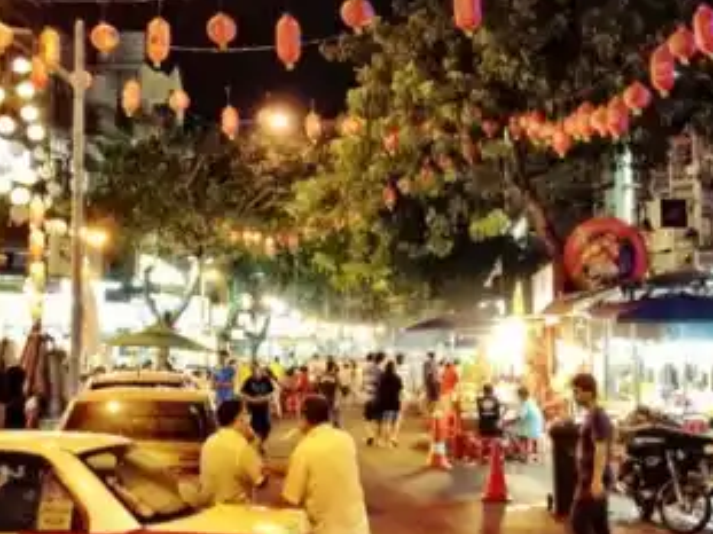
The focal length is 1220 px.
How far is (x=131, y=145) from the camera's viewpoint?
43.0 meters

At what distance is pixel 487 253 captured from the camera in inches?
1482

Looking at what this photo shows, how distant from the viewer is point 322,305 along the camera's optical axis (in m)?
69.0

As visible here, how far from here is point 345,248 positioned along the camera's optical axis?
39.7 metres

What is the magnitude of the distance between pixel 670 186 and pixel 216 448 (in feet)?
118

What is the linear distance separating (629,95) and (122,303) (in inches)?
1247

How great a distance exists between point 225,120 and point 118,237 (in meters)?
16.9

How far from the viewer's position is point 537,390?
2786 cm

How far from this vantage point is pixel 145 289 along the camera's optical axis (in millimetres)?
42370

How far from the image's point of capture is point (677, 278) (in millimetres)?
19827

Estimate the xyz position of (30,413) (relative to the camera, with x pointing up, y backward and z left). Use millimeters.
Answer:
(-2190, -17895, 4845)

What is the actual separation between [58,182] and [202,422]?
30640 mm

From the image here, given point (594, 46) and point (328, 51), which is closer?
point (594, 46)

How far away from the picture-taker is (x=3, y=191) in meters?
35.5

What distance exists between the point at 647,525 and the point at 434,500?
9.94 feet

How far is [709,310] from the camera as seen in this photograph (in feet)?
53.1

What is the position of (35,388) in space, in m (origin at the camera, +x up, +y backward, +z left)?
(-1.93, -19.01, 5.08)

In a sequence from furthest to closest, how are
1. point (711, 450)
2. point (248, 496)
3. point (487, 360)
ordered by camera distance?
point (487, 360) > point (711, 450) > point (248, 496)

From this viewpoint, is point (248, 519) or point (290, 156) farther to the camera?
point (290, 156)

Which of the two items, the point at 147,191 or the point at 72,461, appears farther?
the point at 147,191

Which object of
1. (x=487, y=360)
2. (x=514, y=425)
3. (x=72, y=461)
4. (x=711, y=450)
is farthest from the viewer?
(x=487, y=360)

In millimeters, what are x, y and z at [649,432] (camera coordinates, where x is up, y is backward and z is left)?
(-1916, -14638, -3402)

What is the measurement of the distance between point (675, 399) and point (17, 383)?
11.7 metres
